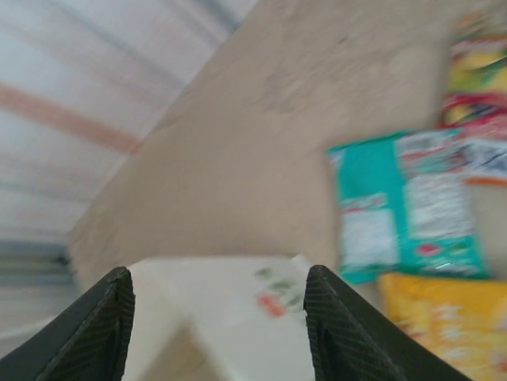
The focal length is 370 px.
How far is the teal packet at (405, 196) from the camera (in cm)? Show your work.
True size ≈ 14.1 cm
Edges: (398, 132), (414, 272)
Size in pixels = √((414 − 398)² + (272 − 132)²) = 141 px
Depth = focal length × true size ÷ size in pixels = 370 × 14.1 ÷ 141 = 37.0 cm
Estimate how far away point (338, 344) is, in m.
0.074
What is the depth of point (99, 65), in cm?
51.3
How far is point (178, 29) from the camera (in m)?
0.540
